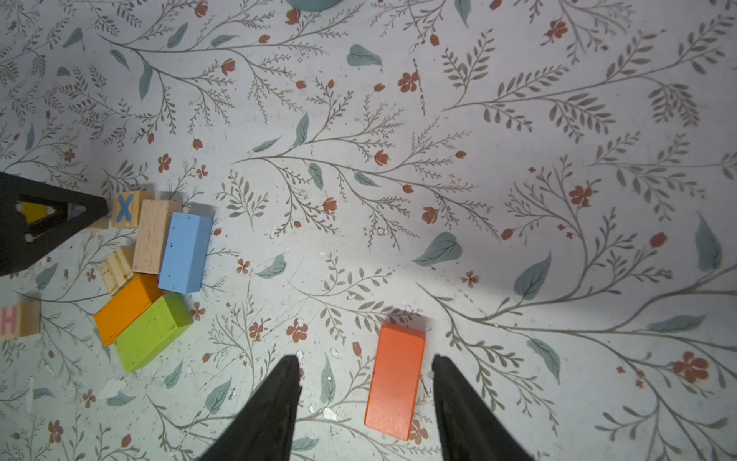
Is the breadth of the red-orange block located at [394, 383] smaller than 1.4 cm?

no

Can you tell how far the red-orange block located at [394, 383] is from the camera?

I'd say 6.5 in.

